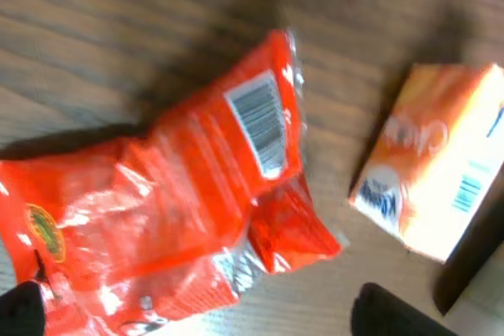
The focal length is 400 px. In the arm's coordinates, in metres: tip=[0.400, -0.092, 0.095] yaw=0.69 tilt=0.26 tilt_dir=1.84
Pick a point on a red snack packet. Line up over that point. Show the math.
Red snack packet: pixel (146, 223)
Spot straight below the gripper: (174, 215)
Offset right in the image ~ -0.010 m
Offset up in the image ~ -0.005 m
Image right, in the arm's axes = (cos(yaw), sin(yaw)) = (cos(0.69), sin(0.69)) = (0.771, 0.637)
Image up, in the arm's axes = (-sin(yaw), cos(yaw)) = (-0.637, 0.771)
Move = offset right * image right + offset up * image up = -0.010 * (0.771, 0.637) + (-0.005) * (-0.637, 0.771) = (-0.005, -0.010) m
New position = tip + move = (0.400, -0.092) + (-0.005, -0.010) = (0.395, -0.102) m
Distance to move = sqrt((-0.005)**2 + (-0.010)**2) = 0.011 m
Lined up before moving (within 0.02 m)? 0.011 < 0.02, so yes
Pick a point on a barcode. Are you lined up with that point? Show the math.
Barcode: pixel (254, 99)
Spot straight below the gripper: (174, 215)
Offset right in the image ~ 0.031 m
Offset up in the image ~ 0.044 m
Image right, in the arm's axes = (cos(yaw), sin(yaw)) = (cos(0.69), sin(0.69)) = (0.771, 0.637)
Image up, in the arm's axes = (-sin(yaw), cos(yaw)) = (-0.637, 0.771)
Move = offset right * image right + offset up * image up = 0.031 * (0.771, 0.637) + 0.044 * (-0.637, 0.771) = (-0.004, 0.054) m
New position = tip + move = (0.400, -0.092) + (-0.004, 0.054) = (0.396, -0.038) m
Distance to move = sqrt((-0.004)**2 + 0.054**2) = 0.054 m
Lined up (within 0.02 m)? 0.054 >= 0.02, so no
